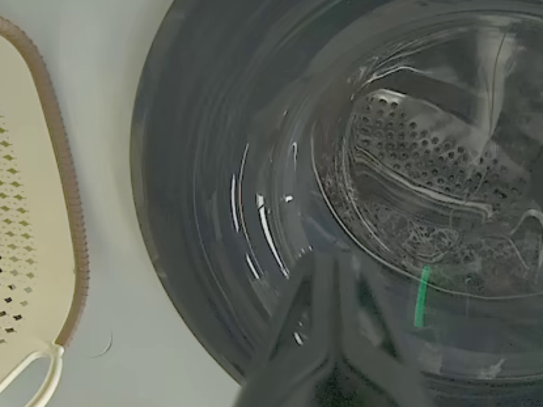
- Estimate how far point [104, 216] lies from point [499, 327] in the physical scene. Tell me briefly.
- Going straight from point [499, 327] to point [104, 216] covers 331 mm.
- How far off is point [500, 215] from point [169, 388]? Tell me briefly.
- The vector from point [169, 388] to point [500, 215] has a length of 362 mm.
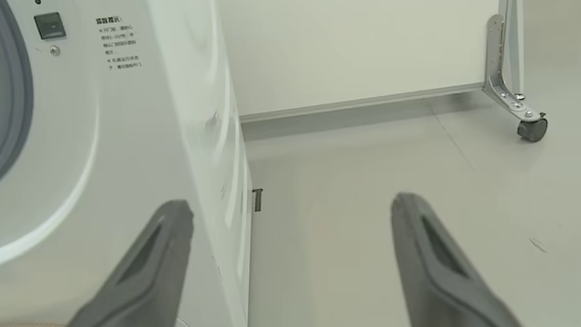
- Estimate how far point [428, 71] lies from point [54, 4] in the physical scene. Tell me briefly.
- Going straight from point [54, 4] to point [428, 71] covers 862 mm.
- How far off is point [510, 150] from point [303, 27]? Tell me briefly.
- The vector from point [303, 27] to point [510, 150] has a length of 486 mm.
